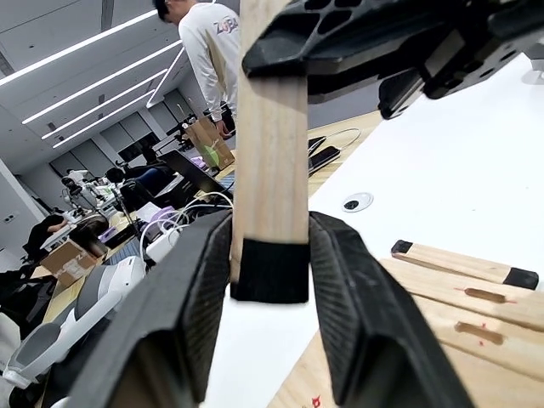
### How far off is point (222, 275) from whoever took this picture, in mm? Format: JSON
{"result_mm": 79}

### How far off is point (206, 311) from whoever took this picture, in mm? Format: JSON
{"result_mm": 63}

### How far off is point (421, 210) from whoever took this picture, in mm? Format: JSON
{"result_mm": 376}

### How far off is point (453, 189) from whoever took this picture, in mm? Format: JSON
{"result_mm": 374}

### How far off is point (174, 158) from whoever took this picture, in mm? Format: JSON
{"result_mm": 842}

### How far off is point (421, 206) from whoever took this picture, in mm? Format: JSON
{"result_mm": 381}

